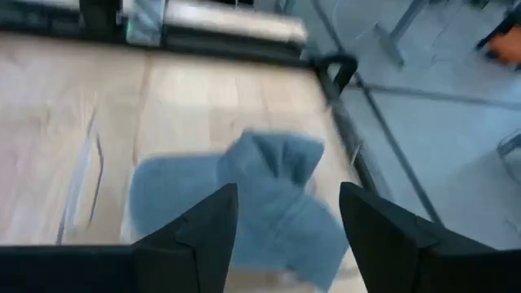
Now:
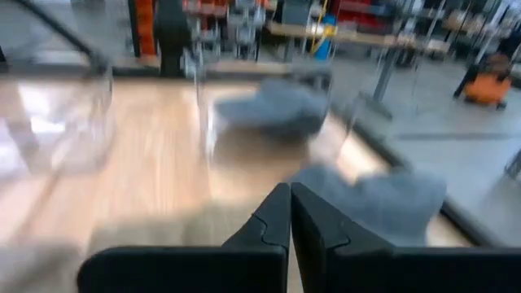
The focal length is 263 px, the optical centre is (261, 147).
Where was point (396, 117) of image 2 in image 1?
[407, 65]
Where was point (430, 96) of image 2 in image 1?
[450, 43]
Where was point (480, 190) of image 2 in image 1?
[466, 167]
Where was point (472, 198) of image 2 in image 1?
[456, 174]
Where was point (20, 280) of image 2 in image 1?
out of view
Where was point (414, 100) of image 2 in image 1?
[432, 45]
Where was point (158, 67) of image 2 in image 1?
[79, 13]
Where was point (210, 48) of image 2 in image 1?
out of view
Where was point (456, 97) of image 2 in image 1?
[478, 49]
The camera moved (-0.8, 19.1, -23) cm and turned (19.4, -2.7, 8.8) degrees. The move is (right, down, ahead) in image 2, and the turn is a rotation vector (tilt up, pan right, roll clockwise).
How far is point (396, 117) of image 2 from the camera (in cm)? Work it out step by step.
In image 1: (407, 65)
Lens distortion: small
With the camera's turn undone = (407, 65) rotated by (-19.4, 2.7, -8.8) degrees = (407, 134)
Disparity in y = 134 - 117 = 17 px
Pixels from centre = 134 - 147 = -13 px
Depth = (focal length · move down - pixels from centre · move ahead) / disparity = (263 · 19.1 - (-13) · (-23)) / 17 = (5023.3 - 299) / 17 = 4724.3 / 17 = 277.9 cm
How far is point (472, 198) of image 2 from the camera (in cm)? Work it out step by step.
In image 1: (456, 174)
Lens distortion: small
With the camera's turn undone = (456, 174) rotated by (-19.4, 2.7, -8.8) degrees = (502, 237)
Disparity in y = 237 - 198 = 39 px
Pixels from centre = 237 - 147 = 90 px
Depth = (focal length · move down - pixels from centre · move ahead) / disparity = (263 · 19.1 - 90 · (-23)) / 39 = (5023.3 - (-2070)) / 39 = 7093.3 / 39 = 181.9 cm
